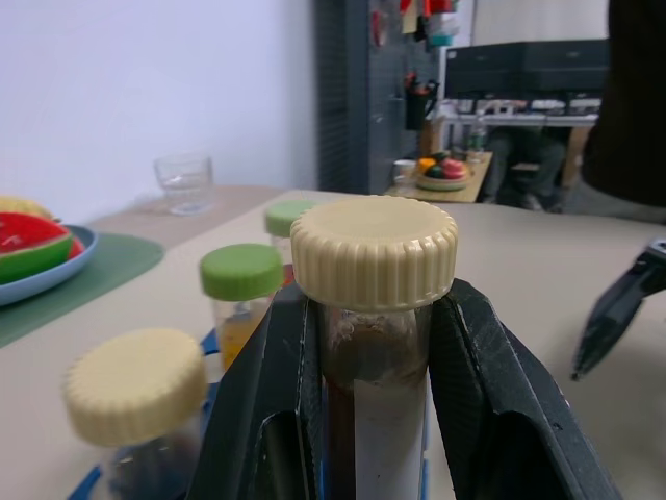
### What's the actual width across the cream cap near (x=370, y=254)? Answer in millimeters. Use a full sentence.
Measured across, the cream cap near (x=370, y=254) comes to 29 mm.

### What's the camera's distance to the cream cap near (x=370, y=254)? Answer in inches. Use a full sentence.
The cream cap near (x=370, y=254) sits 2.6 in from the camera.

